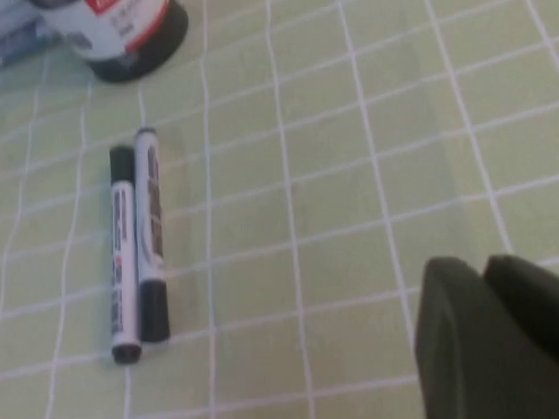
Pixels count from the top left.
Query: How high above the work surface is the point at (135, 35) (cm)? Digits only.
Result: 3.0
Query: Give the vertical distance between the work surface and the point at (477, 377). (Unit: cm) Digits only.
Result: 19.5
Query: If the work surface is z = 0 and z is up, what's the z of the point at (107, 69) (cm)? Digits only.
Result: 1.5
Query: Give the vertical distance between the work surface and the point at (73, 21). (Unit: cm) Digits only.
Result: 6.2
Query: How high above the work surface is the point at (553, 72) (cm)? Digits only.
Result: 0.0
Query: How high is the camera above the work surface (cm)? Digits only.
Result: 28.2
